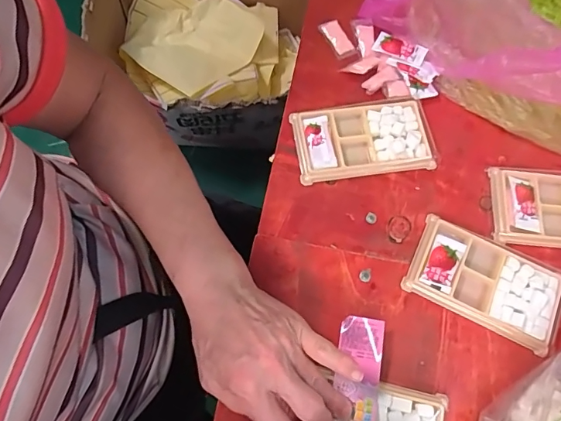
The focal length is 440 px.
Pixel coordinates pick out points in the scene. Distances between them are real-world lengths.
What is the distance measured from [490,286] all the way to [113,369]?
33.8cm

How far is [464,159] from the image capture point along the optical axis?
45.7 centimetres

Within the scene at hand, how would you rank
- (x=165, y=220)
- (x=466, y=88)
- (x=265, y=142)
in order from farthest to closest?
(x=265, y=142)
(x=466, y=88)
(x=165, y=220)

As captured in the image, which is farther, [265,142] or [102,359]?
[265,142]

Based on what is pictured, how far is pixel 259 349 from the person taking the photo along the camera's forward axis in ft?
1.049

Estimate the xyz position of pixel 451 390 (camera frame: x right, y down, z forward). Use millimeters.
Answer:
(147, 155, 377)

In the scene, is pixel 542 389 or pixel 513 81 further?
pixel 513 81

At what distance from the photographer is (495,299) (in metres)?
0.398

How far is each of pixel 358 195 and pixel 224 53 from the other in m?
0.871

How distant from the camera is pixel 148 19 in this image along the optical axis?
1.255 metres

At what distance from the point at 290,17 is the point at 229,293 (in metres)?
1.039

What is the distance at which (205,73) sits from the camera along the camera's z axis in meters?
1.195

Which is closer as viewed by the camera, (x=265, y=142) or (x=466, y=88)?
(x=466, y=88)

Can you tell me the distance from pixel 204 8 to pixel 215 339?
3.519ft

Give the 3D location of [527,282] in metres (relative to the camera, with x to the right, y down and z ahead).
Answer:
(0.227, 0.066, 0.399)

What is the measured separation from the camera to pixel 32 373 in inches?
10.24

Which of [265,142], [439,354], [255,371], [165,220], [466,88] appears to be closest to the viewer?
[255,371]

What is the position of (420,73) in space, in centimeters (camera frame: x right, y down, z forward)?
(15.1, -14.8, 46.9)

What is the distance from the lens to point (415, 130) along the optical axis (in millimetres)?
454

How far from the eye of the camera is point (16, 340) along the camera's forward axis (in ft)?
0.819

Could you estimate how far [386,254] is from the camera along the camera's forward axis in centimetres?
41.7

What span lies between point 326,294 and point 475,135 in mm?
244

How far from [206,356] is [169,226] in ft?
0.337
